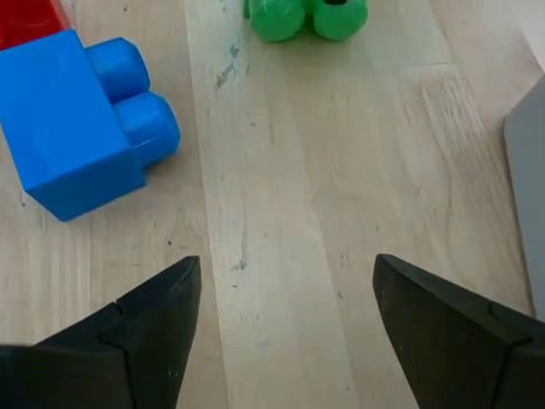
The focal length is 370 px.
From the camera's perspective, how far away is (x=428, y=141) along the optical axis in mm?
183

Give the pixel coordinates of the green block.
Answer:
[302,14]

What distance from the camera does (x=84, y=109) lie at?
132 millimetres

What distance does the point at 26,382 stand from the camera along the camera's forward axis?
3.5 centimetres

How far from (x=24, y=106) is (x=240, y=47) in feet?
0.353

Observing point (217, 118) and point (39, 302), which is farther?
point (217, 118)

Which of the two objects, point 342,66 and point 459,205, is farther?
point 342,66

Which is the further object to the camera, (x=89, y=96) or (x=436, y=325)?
(x=89, y=96)

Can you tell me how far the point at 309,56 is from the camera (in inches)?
7.66

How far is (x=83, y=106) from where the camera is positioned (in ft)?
0.434

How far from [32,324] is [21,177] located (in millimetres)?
55

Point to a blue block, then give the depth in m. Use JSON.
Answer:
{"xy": [80, 119], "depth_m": 0.130}

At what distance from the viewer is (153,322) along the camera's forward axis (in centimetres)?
6.8

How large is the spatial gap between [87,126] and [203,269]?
0.069 m

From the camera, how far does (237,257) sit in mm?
150

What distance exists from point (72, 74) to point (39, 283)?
82mm

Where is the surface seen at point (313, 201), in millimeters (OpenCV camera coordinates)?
(18, -1, 164)

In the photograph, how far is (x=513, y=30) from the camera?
218 mm

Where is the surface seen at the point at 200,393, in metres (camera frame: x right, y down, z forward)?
(-0.026, 0.068, 0.130)
